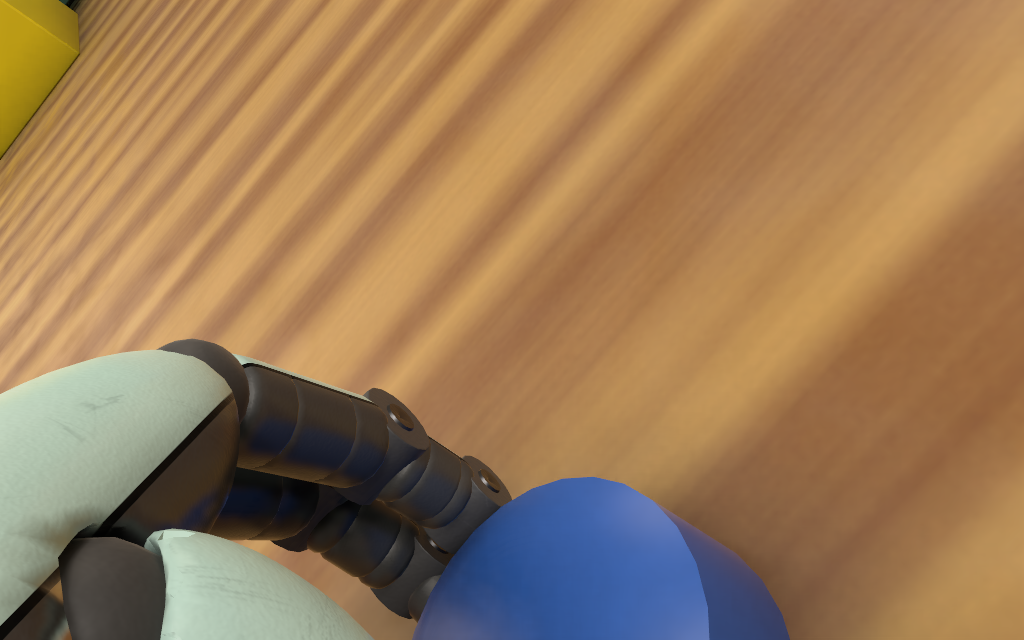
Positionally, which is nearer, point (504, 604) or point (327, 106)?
point (504, 604)

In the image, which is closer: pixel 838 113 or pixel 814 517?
pixel 814 517

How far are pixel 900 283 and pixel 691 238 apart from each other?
1.84 inches

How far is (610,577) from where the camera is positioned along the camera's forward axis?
12.6cm

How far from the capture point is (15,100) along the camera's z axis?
81.9 cm

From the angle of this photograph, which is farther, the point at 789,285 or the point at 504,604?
the point at 789,285

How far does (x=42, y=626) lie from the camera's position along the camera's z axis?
0.066m

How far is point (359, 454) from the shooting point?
14.1 centimetres

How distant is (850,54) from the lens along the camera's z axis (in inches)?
7.25

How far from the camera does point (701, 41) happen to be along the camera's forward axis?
0.219 m

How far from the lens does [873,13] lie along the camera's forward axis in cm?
18.5

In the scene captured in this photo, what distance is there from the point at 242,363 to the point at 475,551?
0.046 meters

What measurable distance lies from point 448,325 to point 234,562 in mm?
156

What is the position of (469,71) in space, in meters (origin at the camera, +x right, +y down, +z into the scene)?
(-0.013, -0.075, 0.293)

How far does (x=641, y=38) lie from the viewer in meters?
0.237

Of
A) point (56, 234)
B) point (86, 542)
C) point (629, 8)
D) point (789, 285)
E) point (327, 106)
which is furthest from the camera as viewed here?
point (56, 234)

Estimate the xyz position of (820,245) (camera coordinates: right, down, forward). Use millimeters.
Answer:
(53, -13, 166)

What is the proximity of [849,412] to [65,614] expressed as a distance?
113mm

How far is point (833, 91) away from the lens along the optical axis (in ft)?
0.599

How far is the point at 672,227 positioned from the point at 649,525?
0.080m

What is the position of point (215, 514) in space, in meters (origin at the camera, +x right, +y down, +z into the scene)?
(-0.030, 0.020, 0.100)

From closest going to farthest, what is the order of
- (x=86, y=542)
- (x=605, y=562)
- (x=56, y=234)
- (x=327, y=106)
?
(x=86, y=542), (x=605, y=562), (x=327, y=106), (x=56, y=234)
